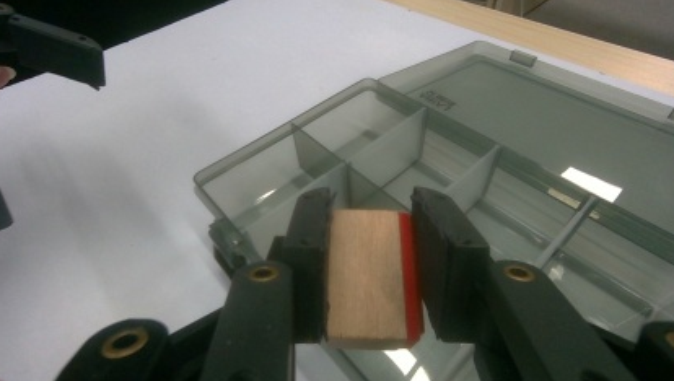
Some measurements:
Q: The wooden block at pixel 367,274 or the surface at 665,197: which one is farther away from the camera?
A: surface at 665,197
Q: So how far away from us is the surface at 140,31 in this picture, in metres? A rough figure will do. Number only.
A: 0.45
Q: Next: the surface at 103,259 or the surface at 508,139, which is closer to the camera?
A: surface at 103,259
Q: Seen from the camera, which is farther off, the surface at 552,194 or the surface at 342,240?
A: surface at 552,194
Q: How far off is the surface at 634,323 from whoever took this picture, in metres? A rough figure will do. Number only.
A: 0.16
